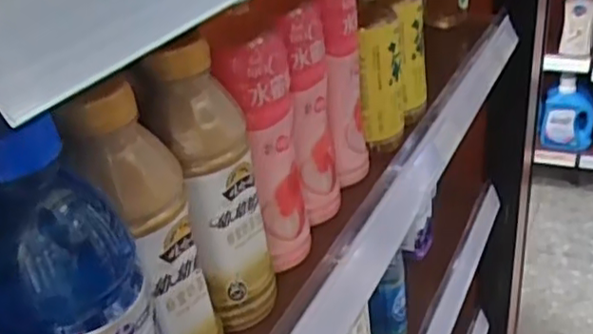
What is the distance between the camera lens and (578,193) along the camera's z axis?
2039mm

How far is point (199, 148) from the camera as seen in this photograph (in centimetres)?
39.2

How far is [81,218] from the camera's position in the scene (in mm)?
286

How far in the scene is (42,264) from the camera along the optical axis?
0.908 ft

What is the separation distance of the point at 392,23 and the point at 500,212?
605 millimetres

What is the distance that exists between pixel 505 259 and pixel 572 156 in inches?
38.59

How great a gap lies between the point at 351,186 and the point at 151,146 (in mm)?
277

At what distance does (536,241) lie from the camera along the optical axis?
1.95m

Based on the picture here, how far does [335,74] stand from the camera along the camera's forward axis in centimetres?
54.7

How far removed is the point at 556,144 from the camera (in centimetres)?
201.8

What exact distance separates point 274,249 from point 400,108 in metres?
0.23

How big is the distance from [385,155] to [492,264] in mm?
630

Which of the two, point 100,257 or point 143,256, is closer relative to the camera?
point 100,257

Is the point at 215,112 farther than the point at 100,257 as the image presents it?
Yes

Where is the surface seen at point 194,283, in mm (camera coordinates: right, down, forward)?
(-59, 67, 374)

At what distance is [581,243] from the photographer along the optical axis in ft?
6.29

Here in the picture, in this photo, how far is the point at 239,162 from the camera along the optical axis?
409 millimetres

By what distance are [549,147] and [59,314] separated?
1.98 m

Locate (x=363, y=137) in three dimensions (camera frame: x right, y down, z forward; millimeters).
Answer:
(62, -27, 603)

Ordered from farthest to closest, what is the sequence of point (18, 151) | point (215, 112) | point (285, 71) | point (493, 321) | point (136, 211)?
point (493, 321) → point (285, 71) → point (215, 112) → point (136, 211) → point (18, 151)

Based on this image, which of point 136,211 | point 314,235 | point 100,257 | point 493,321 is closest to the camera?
point 100,257

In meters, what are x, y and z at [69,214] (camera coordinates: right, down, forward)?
(-0.096, 0.021, 0.282)

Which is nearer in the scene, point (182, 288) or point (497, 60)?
point (182, 288)
